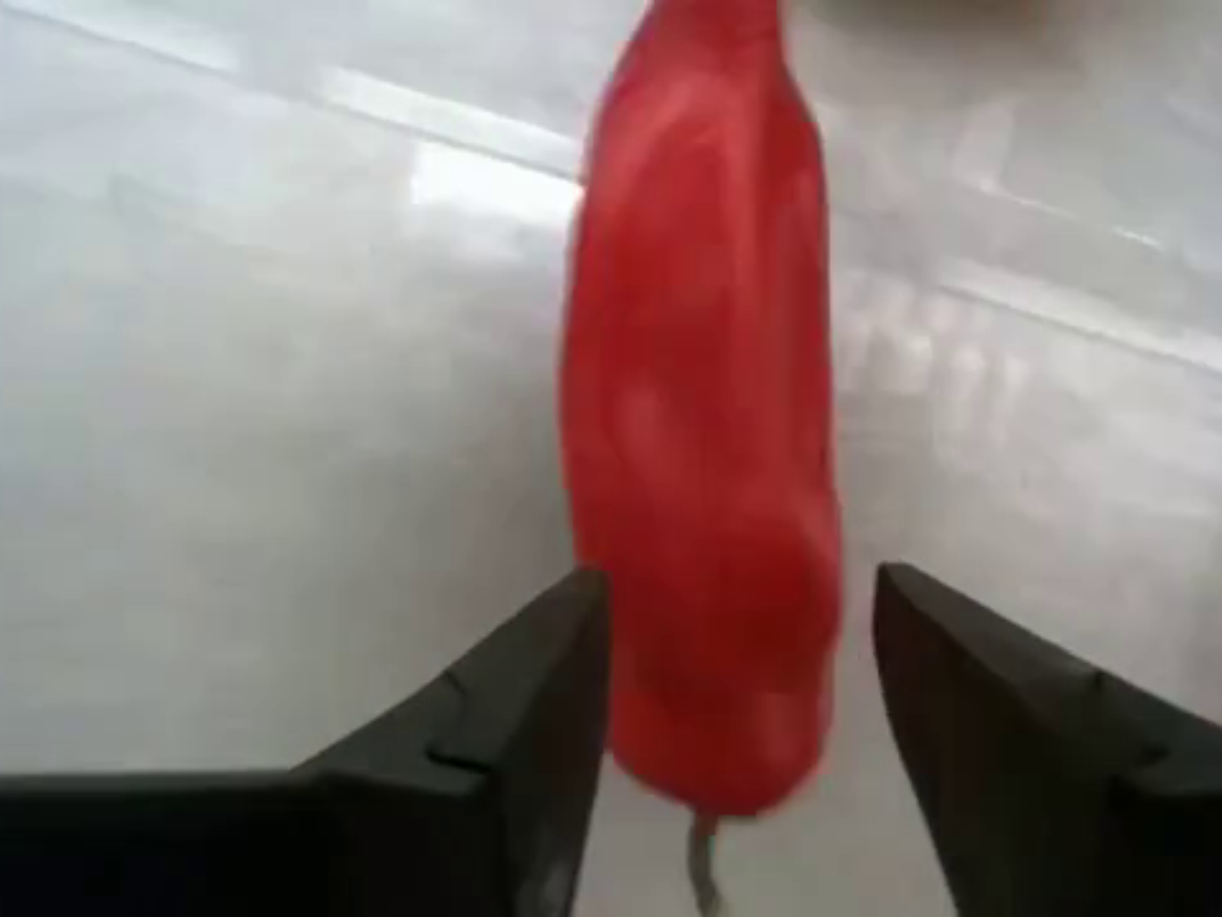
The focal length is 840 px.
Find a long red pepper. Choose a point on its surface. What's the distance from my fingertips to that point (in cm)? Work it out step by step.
Where the fingertips would meet: pixel (747, 610), depth ≈ 10.9 cm
Long red pepper: pixel (703, 434), depth ≈ 11.7 cm
Ahead = object depth - fingertip depth = 11.7 - 10.9 = 0.8 cm
Right of the fingertips ≈ -0.5 cm
Down from the fingertips ≈ -2.3 cm
Distance = √(ahead² + right² + down²) = √(0.8² + (-0.5)² + (-2.3)²) = 2.5 cm
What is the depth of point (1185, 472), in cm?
15.4
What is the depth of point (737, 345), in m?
0.114
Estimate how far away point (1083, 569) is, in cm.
15.6
